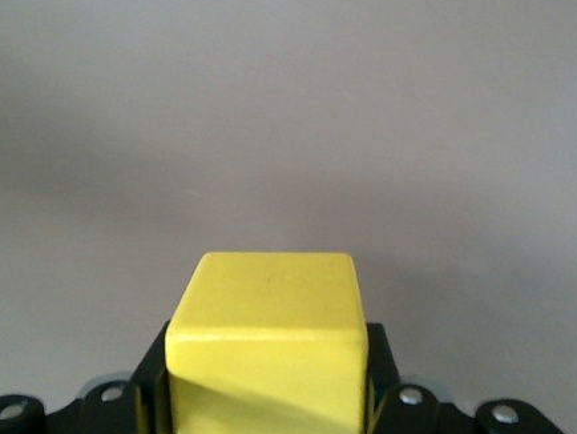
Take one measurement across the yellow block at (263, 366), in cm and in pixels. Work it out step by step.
Physical size ≈ 4.9 cm
Edges: (168, 366), (366, 366)
Size in pixels = 366 - 168 = 198 px
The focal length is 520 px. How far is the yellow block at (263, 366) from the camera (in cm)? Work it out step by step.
Distance = focal length · physical size / size in pixels = 520 · 4.9 / 198 = 12.9 cm
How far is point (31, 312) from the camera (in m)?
0.346
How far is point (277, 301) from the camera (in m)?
0.140
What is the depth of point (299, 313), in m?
0.134
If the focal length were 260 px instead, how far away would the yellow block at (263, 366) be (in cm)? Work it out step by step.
Distance = focal length · physical size / size in pixels = 260 · 4.9 / 198 = 6.4 cm
